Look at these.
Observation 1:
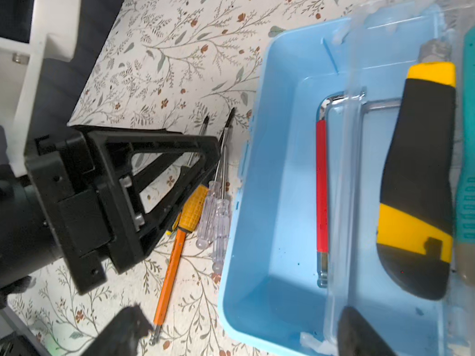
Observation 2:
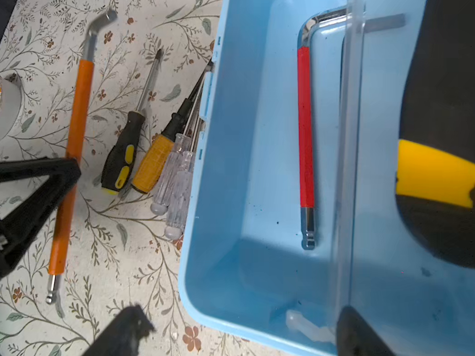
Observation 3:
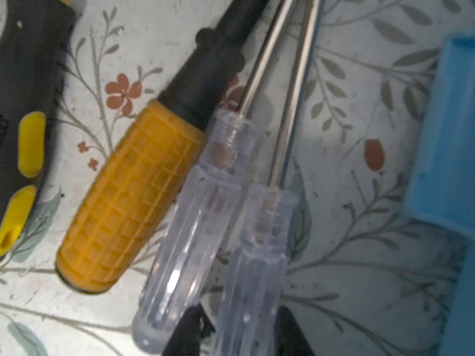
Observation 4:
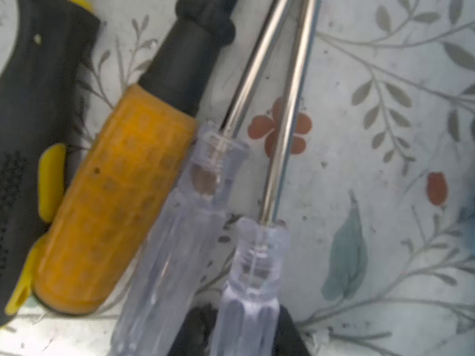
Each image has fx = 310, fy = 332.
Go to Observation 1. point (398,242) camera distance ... 0.18 meters
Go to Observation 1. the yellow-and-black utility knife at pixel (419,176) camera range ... 0.18 meters
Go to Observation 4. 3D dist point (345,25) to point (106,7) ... 0.07 meters
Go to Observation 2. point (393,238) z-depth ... 0.21 meters
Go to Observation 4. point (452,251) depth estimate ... 0.09 meters
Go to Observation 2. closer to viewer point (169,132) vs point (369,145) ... point (369,145)
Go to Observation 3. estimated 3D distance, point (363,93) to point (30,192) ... 0.11 meters
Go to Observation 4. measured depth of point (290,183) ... 0.09 meters
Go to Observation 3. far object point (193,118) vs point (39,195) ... point (39,195)
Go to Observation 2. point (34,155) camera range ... 0.41 meters
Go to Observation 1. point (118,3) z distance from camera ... 0.75 meters
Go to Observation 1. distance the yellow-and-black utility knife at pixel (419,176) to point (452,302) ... 0.07 meters
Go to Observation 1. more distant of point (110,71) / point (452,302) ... point (110,71)
